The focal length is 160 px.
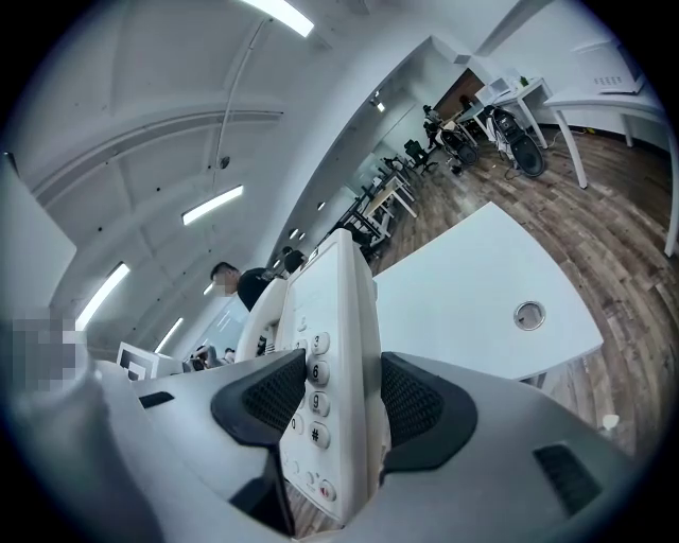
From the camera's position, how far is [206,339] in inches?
147.72

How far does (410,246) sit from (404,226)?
0.861 metres

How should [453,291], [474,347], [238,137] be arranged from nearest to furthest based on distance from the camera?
[474,347]
[453,291]
[238,137]

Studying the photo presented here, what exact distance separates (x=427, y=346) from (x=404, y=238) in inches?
99.89

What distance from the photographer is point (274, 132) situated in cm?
241.3

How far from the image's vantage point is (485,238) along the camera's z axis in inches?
15.44

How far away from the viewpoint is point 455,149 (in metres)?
2.223

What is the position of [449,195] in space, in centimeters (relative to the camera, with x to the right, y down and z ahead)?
(180.4, -124.7, 220.1)

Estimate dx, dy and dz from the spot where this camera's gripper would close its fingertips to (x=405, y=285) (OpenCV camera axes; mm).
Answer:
(265, 6, 495)

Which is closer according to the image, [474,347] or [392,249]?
[474,347]

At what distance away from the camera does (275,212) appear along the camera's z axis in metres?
3.800

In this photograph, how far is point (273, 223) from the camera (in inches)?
159.64

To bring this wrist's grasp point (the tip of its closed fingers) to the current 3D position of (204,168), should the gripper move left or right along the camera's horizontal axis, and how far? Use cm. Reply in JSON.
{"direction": "left", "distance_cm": 235.5}

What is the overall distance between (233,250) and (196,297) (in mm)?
1980

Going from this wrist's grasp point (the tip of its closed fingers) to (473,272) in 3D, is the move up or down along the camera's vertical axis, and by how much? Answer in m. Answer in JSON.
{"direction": "up", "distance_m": 0.050}

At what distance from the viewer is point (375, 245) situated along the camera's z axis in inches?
133.01

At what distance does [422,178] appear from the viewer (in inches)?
157.23

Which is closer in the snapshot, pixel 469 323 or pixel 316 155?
pixel 469 323

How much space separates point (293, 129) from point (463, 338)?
366.5cm

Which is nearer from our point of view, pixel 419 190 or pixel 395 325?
pixel 395 325

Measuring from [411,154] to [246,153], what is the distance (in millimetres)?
4299

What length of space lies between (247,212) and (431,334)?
4.921 metres

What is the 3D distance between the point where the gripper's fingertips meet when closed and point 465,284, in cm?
45.0

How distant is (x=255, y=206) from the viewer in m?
3.791

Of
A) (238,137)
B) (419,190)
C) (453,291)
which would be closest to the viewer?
(453,291)

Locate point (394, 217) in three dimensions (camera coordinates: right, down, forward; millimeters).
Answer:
(1371, -1349, 3837)

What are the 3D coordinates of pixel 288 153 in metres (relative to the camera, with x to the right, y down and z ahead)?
(-1.044, -2.362, 2.696)
